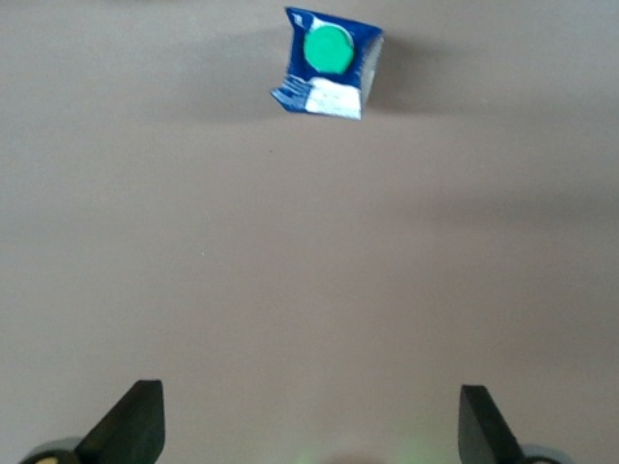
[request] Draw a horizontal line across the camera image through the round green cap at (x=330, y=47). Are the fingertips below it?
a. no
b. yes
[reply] b.
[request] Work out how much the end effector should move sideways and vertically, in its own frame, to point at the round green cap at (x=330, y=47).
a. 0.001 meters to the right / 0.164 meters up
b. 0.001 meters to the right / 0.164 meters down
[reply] a.
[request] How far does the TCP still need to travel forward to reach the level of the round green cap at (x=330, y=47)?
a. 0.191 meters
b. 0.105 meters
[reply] a.
